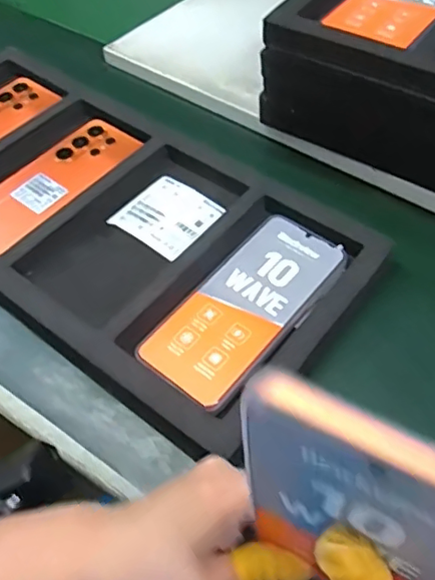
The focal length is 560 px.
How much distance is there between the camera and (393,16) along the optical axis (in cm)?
43.8

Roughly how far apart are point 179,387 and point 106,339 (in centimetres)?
6.5

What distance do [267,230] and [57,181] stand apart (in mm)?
206

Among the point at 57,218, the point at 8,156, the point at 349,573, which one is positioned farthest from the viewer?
the point at 8,156

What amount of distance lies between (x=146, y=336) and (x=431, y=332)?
21.6 centimetres

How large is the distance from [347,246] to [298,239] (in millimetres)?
41

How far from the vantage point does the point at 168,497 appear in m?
0.276

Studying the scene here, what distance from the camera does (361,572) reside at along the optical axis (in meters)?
0.182

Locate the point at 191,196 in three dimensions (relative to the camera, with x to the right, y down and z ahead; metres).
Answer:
(-0.022, -0.085, 0.514)

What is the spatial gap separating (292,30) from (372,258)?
188 mm

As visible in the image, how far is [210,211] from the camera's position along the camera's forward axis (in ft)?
1.635

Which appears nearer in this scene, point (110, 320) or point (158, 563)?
point (158, 563)

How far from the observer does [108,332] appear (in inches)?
16.40

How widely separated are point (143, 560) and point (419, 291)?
293 millimetres

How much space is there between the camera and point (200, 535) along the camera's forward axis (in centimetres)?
25.2

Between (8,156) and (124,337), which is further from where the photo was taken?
(8,156)

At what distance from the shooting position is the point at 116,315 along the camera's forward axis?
1.386 feet

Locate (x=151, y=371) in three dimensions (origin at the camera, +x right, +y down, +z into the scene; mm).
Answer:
(-46, 58, 406)

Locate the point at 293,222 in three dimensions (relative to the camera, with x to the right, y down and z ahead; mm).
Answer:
(65, -57, 468)

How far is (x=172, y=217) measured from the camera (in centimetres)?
49.8

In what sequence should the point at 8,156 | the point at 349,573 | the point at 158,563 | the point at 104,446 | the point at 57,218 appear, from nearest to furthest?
the point at 349,573, the point at 158,563, the point at 104,446, the point at 57,218, the point at 8,156

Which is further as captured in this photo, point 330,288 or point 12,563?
point 330,288

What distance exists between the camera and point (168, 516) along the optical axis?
265mm
